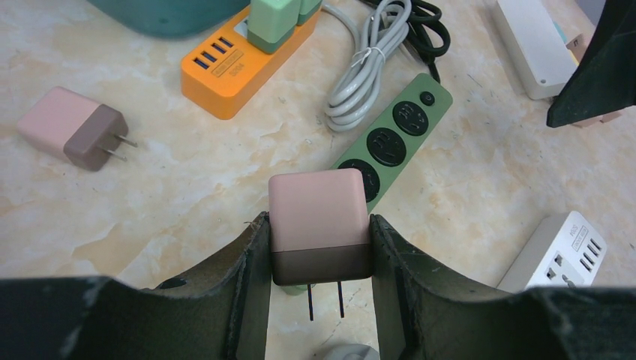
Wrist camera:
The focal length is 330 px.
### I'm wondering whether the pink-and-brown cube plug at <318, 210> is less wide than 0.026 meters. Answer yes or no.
no

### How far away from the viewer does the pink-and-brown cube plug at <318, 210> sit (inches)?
Its depth is about 5.1 inches.

